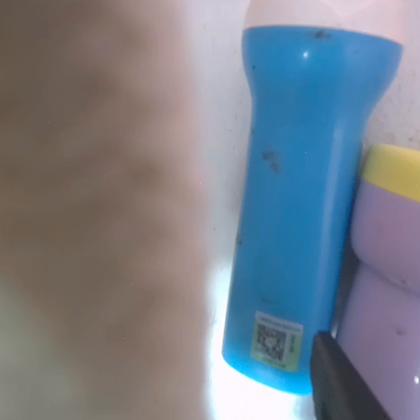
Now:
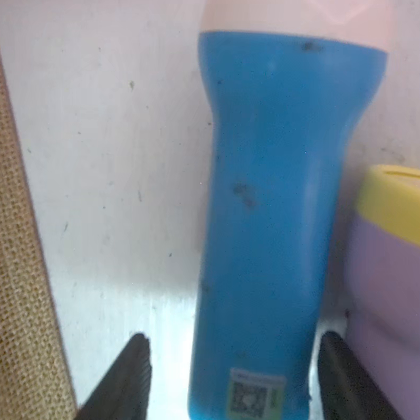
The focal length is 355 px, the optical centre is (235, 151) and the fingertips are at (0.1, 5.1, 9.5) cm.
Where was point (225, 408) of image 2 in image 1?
[250, 347]
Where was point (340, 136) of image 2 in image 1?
[358, 116]
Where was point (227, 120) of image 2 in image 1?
[260, 99]
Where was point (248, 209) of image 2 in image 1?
[274, 172]
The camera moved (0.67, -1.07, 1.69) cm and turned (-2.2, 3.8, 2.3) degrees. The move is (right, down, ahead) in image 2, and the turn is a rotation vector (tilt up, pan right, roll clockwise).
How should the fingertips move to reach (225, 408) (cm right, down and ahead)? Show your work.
Same point in image 1: (250, 347)
Lens distortion: small
With the camera's turn undone = (250, 347) rotated by (2.2, -3.8, -2.3) degrees = (234, 329)
Parallax in y = 329 − 408 = -79 px
Pixels from centre = 329 − 151 = 178 px
Depth = (focal length × move down − pixels from centre × move ahead) ÷ parallax = (355 × (-1.07) − 178 × 1.69) ÷ (-79) = (-379.85 − 300.82) ÷ (-79) = -680.67 ÷ (-79) = 8.6 cm
Right of the camera ≈ -0.2 cm
Down from the camera ≈ 5.8 cm
Offset = (right, down, depth) − fingertips = (-0.2, 5.8, 8.6) − (0.1, 5.1, 9.5) = (-0.3, 0.7, -0.9) cm
Between the fingers? yes
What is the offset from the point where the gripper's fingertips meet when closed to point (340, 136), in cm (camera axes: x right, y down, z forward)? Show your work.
Same point in image 1: (358, 116)
Lens distortion: small
With the camera's turn undone = (358, 116) rotated by (2.2, -3.8, -2.3) degrees = (331, 99)
Parallax in y = 99 − 136 = -37 px
Pixels from centre = 99 − 151 = -52 px
Depth = (focal length × move down − pixels from centre × move ahead) ÷ parallax = (355 × (-1.07) − (-52) × 1.69) ÷ (-37) = (-379.85 − (-87.88)) ÷ (-37) = -291.97 ÷ (-37) = 7.9 cm
Right of the camera = (x − centre x) × depth ÷ focal length = (340 − 235) × 7.9 ÷ 355 = 2.3 cm
Down from the camera = (y − centre y) × depth ÷ focal length = (136 − 151) × 7.9 ÷ 355 = -0.3 cm
Offset = (right, down, depth) − fingertips = (2.3, -0.3, 7.9) − (0.1, 5.1, 9.5) = (2.2, -5.4, -1.6) cm
Between the fingers? no
